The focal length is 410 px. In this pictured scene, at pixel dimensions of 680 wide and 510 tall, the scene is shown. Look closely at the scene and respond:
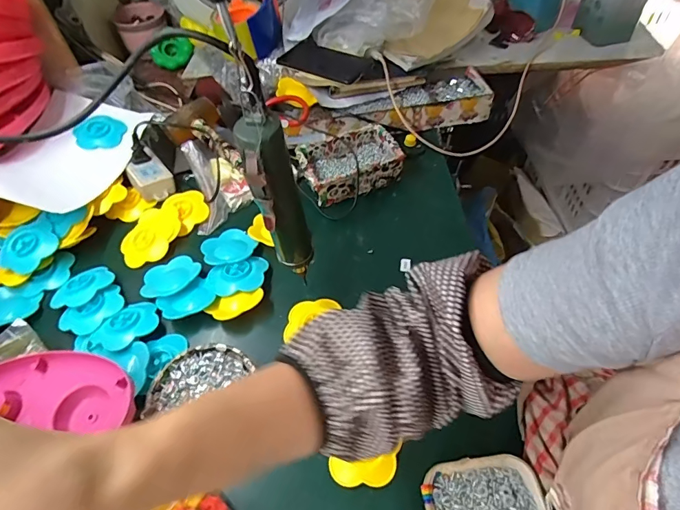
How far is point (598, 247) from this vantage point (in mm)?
216

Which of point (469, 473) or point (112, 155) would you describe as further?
point (112, 155)

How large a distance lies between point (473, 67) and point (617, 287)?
2.249 ft

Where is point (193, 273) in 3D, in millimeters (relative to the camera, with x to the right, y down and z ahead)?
(-200, 25, 560)

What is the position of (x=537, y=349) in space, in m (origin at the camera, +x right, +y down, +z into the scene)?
(0.117, 0.056, 0.243)

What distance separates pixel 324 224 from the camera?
0.61m

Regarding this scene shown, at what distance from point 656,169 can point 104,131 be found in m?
1.03

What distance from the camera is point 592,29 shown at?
0.79m

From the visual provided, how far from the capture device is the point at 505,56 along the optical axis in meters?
0.80

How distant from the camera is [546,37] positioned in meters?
0.80

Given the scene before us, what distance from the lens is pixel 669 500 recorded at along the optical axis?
0.622 ft

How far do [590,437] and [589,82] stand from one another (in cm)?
80.3

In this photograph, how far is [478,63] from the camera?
79.1cm

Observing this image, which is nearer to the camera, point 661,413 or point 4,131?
point 661,413

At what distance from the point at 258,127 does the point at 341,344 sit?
18.6 cm

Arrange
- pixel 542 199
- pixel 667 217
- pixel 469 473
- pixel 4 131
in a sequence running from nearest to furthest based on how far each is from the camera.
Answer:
1. pixel 667 217
2. pixel 469 473
3. pixel 4 131
4. pixel 542 199

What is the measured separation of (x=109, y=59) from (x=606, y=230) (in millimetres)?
907

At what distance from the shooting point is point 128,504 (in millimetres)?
178

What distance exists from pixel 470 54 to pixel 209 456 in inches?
32.74

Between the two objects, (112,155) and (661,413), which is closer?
(661,413)

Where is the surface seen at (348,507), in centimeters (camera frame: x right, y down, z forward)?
(0.8, 24.4, 39.7)

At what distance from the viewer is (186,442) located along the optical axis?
0.20 m

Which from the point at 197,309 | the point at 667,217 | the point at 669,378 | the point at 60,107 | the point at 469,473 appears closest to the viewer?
the point at 667,217
